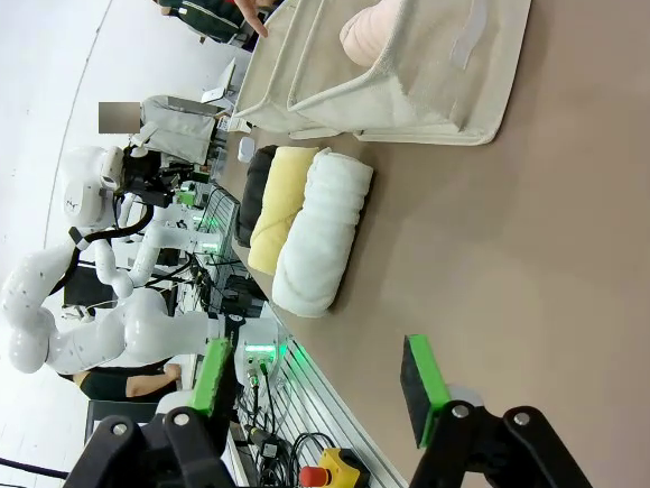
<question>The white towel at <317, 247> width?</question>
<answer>Looks like 77 millimeters.</answer>
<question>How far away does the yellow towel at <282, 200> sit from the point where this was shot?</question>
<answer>It's about 649 millimeters away.</answer>
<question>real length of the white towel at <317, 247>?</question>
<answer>205 millimeters.</answer>
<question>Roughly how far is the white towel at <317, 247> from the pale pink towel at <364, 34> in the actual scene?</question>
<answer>roughly 266 millimeters</answer>
